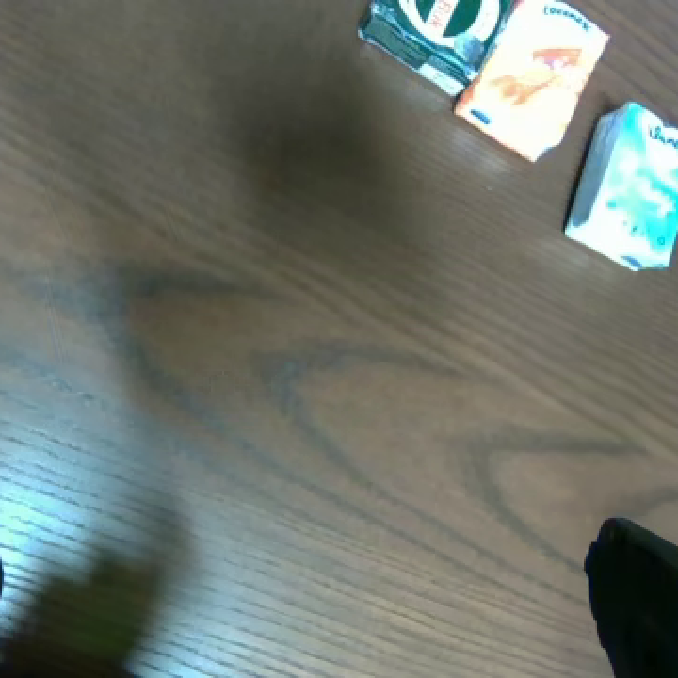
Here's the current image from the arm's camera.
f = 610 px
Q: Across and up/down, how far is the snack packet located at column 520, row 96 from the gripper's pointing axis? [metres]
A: To center the snack packet located at column 520, row 96 on the tool axis, the gripper moves 0.115 metres to the right and 0.048 metres up.
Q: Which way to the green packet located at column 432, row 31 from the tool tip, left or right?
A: That's right.
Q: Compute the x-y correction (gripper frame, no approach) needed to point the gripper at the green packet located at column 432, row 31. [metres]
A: The sideways and vertical offset from the gripper's axis to the green packet located at column 432, row 31 is 0.069 metres to the right and 0.077 metres up.
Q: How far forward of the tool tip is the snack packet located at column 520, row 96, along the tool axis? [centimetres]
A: Still 25.3 centimetres.
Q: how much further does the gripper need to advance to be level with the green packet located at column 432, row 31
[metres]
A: About 0.255 metres along the axis.
